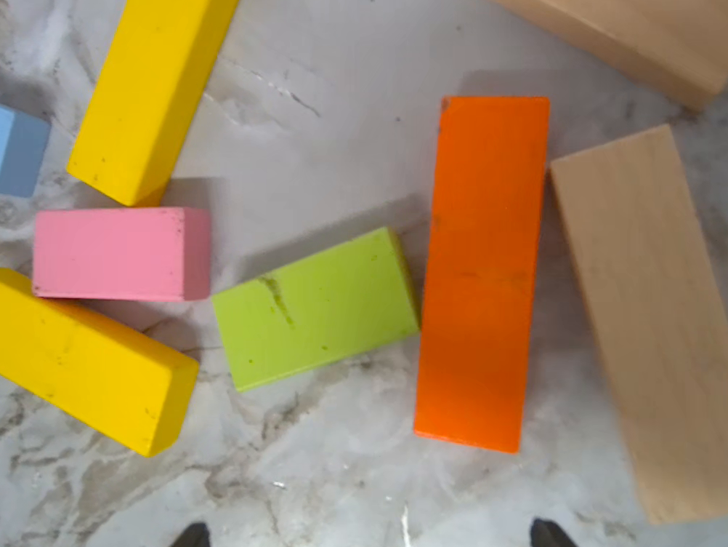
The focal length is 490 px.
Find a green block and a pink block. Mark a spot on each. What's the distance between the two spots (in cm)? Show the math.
Green block: pixel (327, 307), depth ≈ 14.2 cm
Pink block: pixel (104, 252), depth ≈ 16.1 cm
Gap in the image plane ≈ 7.7 cm
Depth gap = 16.1 − 14.2 = 1.9 cm
Total distance = √(gap in the image plane² + depth gap²) = √(7.7² + 1.9²) = 7.9 cm
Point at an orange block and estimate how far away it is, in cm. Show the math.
Pixel: (492, 147)
Edges: (427, 266), (534, 276)
Size in the image = √((534 − 427)² + (276 − 266)²) = 107 px
True size ≈ 2.8 cm
Depth = focal length × true size / size in the image = 490 × 2.8 / 107 = 12.8 cm
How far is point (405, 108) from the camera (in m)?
0.152
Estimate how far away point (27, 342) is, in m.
0.170
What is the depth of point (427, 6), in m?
0.150
